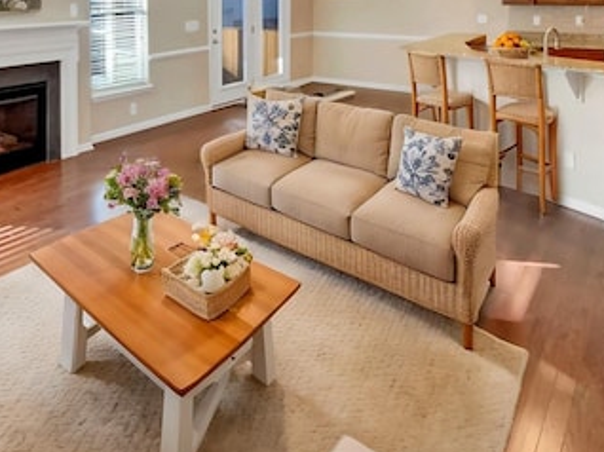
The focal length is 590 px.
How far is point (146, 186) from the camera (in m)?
2.662
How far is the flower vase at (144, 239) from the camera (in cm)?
275.6
